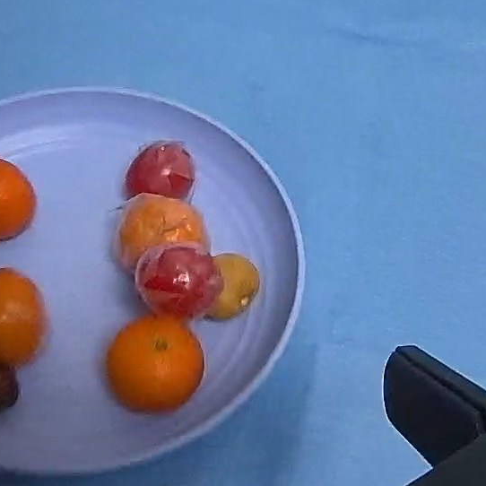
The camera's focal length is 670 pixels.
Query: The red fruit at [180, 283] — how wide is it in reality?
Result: 33 mm
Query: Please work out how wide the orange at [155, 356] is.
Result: 37 mm
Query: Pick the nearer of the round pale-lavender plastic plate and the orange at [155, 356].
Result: the orange
